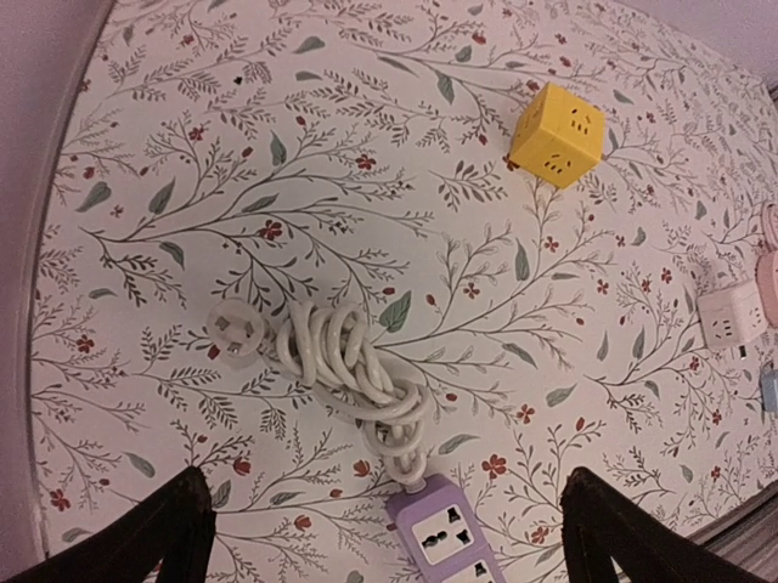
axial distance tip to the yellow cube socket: 0.25 m.
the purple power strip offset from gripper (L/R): 0.03 m right.
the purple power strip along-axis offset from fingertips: 0.09 m.
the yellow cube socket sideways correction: 0.13 m right.
